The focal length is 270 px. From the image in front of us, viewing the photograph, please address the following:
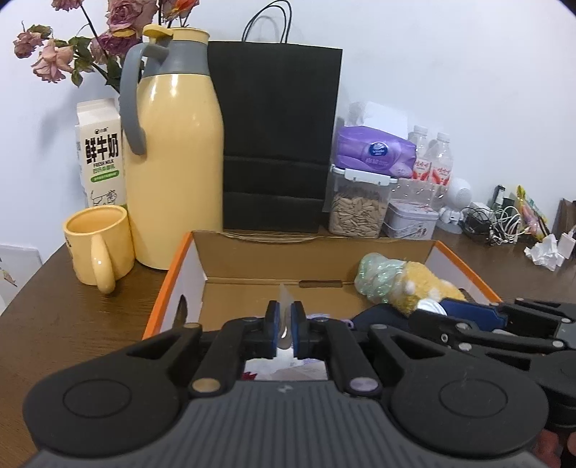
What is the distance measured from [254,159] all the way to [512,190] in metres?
0.779

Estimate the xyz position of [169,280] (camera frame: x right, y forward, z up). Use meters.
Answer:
(-0.095, 0.204, -0.033)

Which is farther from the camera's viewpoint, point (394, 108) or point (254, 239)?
point (394, 108)

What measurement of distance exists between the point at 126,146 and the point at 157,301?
204mm

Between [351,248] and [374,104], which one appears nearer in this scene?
[351,248]

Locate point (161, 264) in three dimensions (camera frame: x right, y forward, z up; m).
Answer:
(-0.163, 0.326, -0.031)

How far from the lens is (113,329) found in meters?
0.229

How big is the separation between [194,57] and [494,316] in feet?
1.270

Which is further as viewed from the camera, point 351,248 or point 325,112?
point 325,112

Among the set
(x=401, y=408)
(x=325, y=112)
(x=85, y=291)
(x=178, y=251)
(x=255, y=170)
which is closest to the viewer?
(x=401, y=408)

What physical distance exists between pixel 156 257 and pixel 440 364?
33.7cm

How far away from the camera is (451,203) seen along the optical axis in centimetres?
55.8

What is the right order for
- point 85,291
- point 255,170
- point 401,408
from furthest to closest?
point 255,170
point 85,291
point 401,408

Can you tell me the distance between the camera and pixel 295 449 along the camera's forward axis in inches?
1.55

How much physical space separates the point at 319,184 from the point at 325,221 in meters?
0.093

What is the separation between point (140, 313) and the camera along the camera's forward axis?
10.16 inches

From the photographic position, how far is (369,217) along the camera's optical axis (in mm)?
456

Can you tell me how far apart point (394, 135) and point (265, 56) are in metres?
0.250

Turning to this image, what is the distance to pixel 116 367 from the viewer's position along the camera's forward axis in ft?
0.188

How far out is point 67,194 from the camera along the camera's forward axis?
50.7cm

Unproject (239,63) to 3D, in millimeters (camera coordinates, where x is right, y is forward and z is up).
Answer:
(-74, 357, 282)

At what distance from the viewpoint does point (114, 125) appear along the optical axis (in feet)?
1.086

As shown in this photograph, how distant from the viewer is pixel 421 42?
1.379 feet
